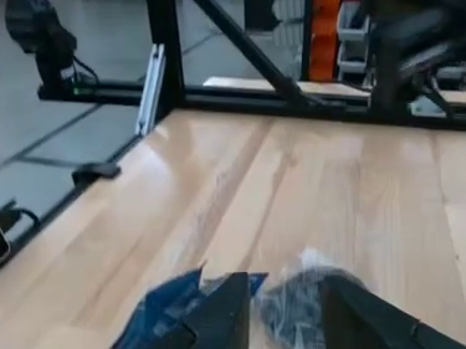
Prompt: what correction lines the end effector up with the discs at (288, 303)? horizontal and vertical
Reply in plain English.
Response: The move is 25 mm to the right and 119 mm down.

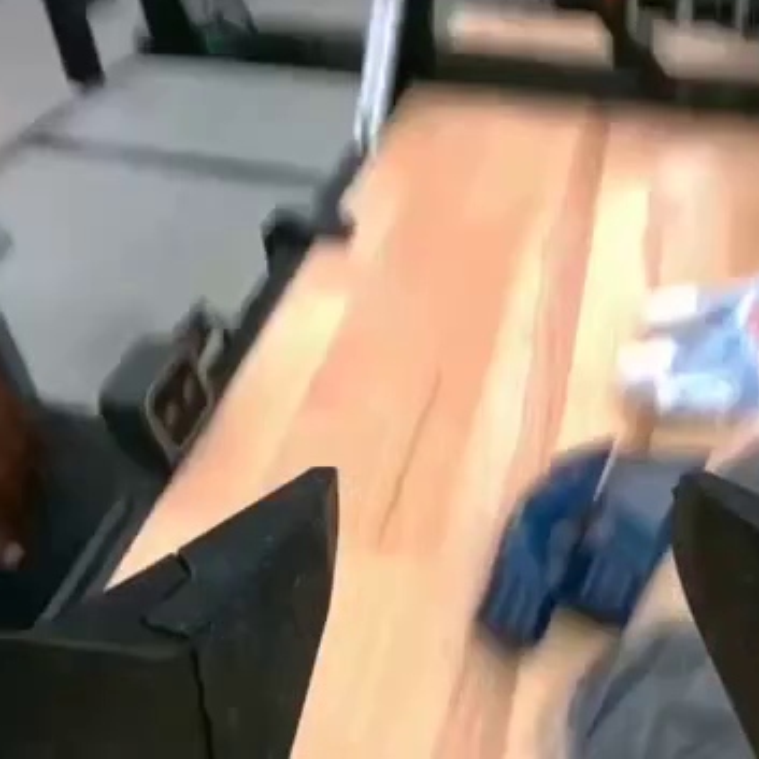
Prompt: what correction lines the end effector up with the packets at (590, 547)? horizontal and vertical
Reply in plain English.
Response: The move is 55 mm to the right and 114 mm down.

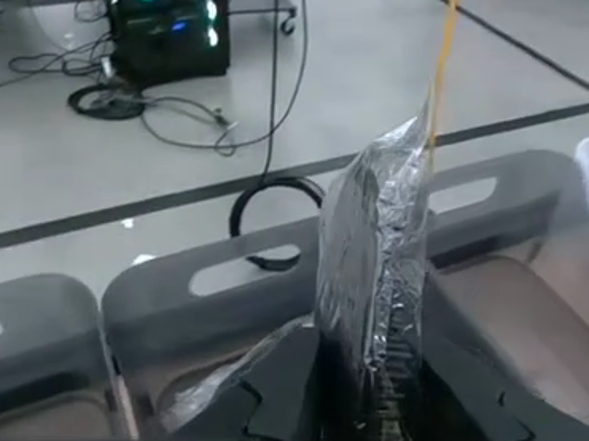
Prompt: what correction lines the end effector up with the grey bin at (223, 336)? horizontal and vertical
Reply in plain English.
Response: The move is 55 mm to the left and 83 mm down.

